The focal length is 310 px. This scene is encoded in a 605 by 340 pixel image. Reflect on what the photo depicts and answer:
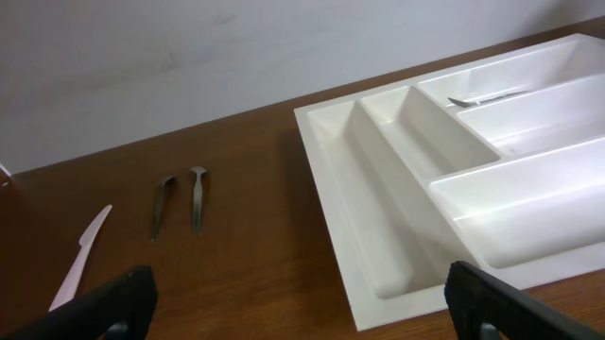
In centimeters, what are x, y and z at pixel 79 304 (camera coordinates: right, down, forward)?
(-4.9, 2.9, 6.7)

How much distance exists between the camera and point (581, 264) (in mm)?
199

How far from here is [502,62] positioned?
0.444m

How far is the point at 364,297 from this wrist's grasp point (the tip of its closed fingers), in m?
0.129

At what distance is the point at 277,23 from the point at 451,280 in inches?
21.47

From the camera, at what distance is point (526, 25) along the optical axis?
0.603 metres

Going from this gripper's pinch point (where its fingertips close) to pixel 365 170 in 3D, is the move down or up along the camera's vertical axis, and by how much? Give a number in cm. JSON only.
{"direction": "up", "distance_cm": 3.4}

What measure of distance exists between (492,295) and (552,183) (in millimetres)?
289

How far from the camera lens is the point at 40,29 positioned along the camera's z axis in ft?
1.636

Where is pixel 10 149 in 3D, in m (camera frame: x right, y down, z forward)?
(-0.573, -0.042, 0.594)

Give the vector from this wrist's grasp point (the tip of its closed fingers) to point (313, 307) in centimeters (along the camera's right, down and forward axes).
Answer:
(0.9, 8.2, 16.4)

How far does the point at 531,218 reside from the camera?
281mm

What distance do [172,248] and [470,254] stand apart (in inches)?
11.92

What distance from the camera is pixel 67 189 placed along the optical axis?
0.521 meters

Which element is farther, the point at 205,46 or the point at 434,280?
the point at 205,46

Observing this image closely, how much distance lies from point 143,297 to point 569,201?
35.6cm

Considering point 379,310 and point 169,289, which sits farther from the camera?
point 169,289

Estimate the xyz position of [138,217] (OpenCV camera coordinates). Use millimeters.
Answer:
(-224, 63, 414)

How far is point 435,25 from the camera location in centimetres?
57.9

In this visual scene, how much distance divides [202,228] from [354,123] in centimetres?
25.1

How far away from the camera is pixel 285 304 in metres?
0.267

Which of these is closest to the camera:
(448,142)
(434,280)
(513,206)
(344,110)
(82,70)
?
(434,280)

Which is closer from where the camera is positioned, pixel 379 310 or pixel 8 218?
pixel 379 310

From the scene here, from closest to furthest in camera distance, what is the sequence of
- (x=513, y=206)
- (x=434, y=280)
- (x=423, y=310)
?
(x=423, y=310) < (x=434, y=280) < (x=513, y=206)

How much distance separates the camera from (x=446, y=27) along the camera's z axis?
0.586 metres

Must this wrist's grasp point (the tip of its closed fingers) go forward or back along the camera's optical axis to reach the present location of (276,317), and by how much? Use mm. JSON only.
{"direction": "forward", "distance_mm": 164}

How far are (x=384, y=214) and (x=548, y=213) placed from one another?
0.487ft
